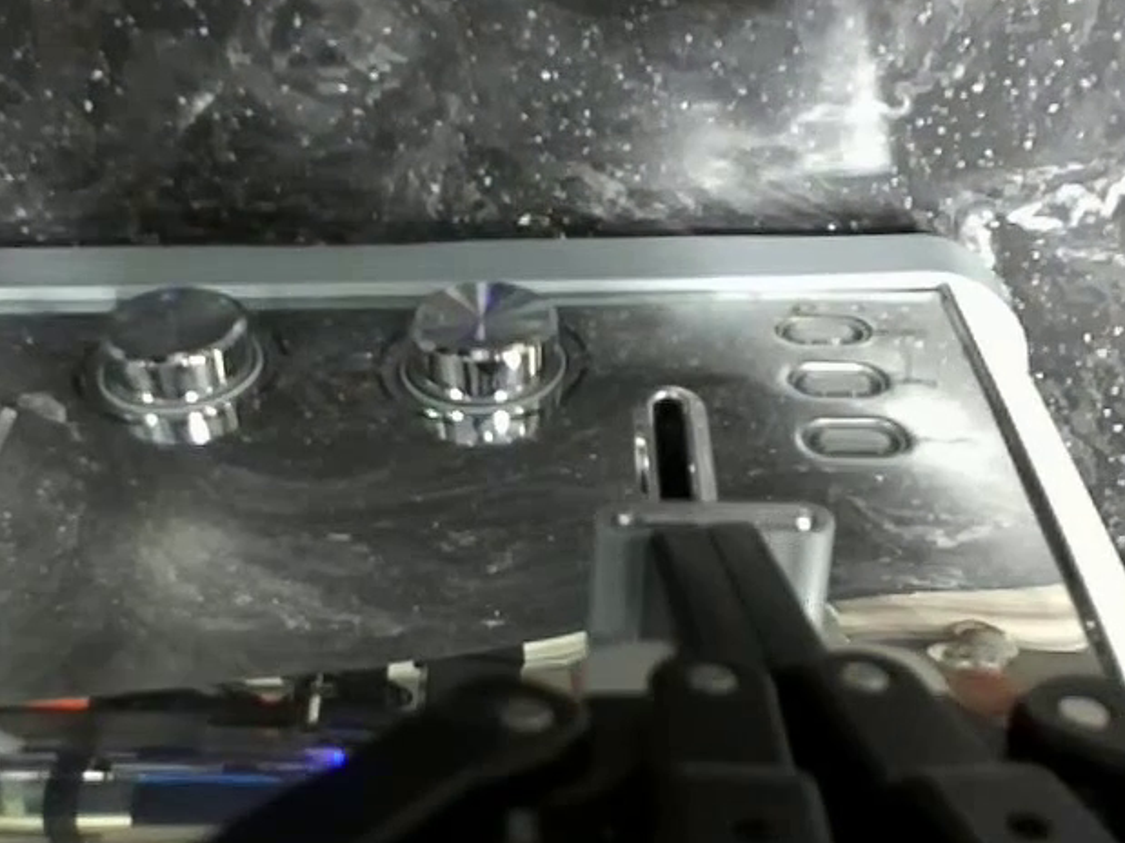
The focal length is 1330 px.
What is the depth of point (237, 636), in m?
0.20
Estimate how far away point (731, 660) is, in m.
0.13
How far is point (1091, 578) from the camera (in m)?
0.21
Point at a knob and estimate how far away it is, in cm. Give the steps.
Location: (487, 349)
Opposite edges: (409, 344), (560, 344)
Size in the image = 560 − 409 = 151 px
Real size ≈ 2.6 cm
Distance = focal length × real size ÷ size in the image = 1330 × 2.6 ÷ 151 = 22.9 cm
